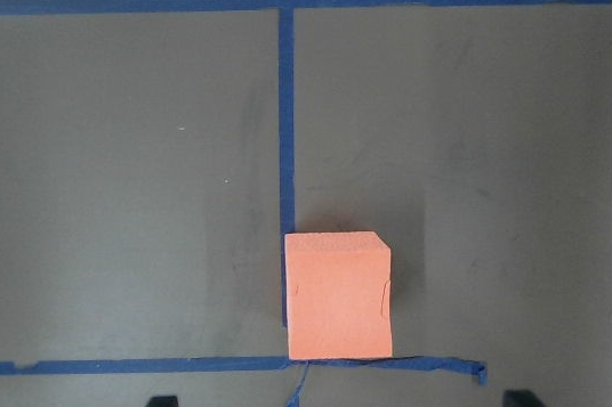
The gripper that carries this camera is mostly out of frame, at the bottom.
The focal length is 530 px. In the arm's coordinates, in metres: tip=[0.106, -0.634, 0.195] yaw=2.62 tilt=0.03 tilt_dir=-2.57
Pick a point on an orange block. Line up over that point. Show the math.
Orange block: pixel (337, 270)
Where the gripper would land: (317, 298)
Error right in the image ≈ 0.012 m
Error up in the image ≈ 0.016 m
Image right, in the arm's axes = (cos(yaw), sin(yaw)) = (cos(2.62), sin(2.62)) = (-0.867, 0.498)
Image up, in the arm's axes = (-sin(yaw), cos(yaw)) = (-0.498, -0.867)
Move = error right * image right + error up * image up = 0.012 * (-0.867, 0.498) + 0.016 * (-0.498, -0.867) = (-0.018, -0.008) m
New position = tip + move = (0.106, -0.634) + (-0.018, -0.008) = (0.088, -0.642) m
Length of the move = sqrt((-0.018)^2 + (-0.008)^2) = 0.01970 m
Lined up before moving (within 0.02 m)? 0.01970 < 0.02, so yes
